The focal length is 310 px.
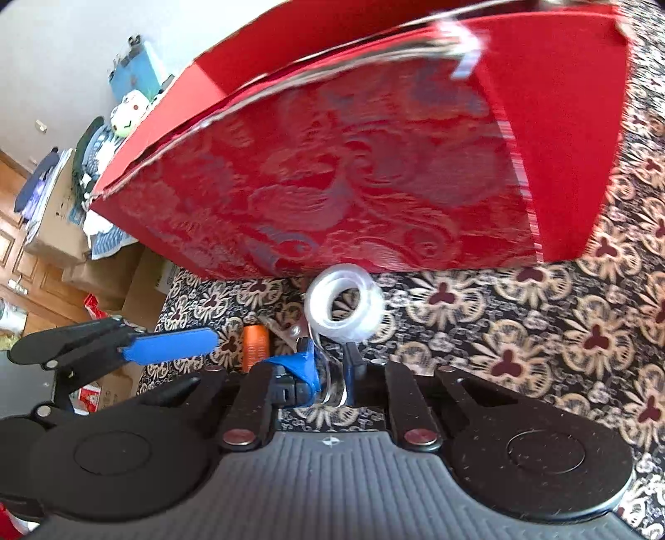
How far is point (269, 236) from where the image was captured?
6.21 inches

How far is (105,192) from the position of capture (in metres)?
0.14

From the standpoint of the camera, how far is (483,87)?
0.06m

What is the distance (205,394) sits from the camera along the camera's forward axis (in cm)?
7.2

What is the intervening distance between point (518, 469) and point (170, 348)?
0.592 feet

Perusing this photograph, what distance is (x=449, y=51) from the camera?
2.00 inches

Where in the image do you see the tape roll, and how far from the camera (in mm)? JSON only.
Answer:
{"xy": [344, 303], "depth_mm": 179}

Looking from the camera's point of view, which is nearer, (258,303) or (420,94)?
(420,94)

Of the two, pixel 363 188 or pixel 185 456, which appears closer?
pixel 185 456

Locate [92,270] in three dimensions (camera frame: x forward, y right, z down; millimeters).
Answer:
(854, -847, -3)

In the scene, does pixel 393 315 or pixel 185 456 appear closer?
pixel 185 456

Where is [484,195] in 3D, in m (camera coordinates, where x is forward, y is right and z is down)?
(0.099, 0.054, -0.027)

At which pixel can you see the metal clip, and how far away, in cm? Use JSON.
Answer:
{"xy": [332, 384], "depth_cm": 14.3}

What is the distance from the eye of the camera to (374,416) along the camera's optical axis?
0.14 meters

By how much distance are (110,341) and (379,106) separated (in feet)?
0.57

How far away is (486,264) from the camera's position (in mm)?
141

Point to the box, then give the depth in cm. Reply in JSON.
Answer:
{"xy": [353, 187], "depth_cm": 11.0}

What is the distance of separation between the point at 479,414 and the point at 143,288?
1.22 m

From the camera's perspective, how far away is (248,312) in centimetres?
21.5

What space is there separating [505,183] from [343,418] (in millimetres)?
133
